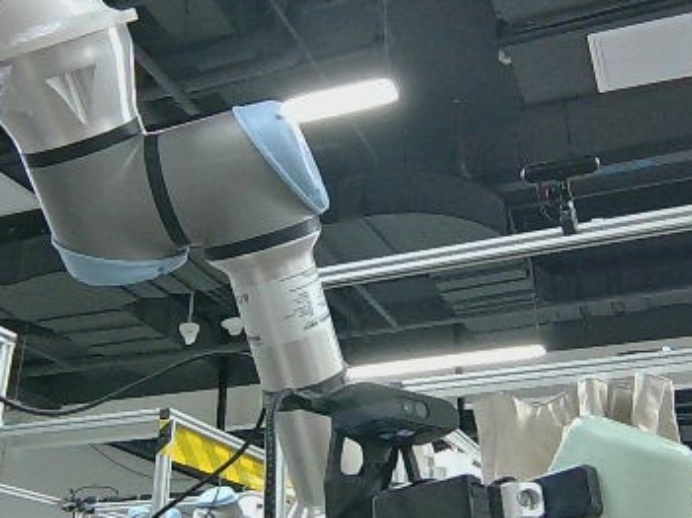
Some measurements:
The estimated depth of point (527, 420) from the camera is 199.7 cm.
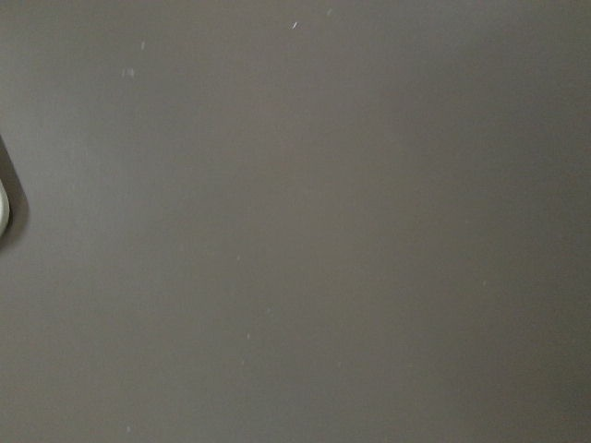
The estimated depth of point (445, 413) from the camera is 28.2 cm.
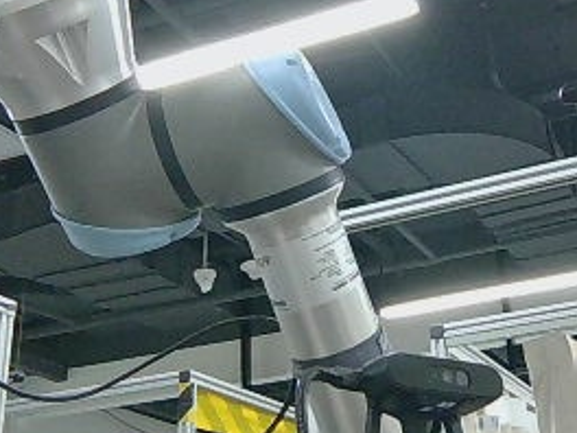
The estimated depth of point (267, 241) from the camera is 83.0 cm.
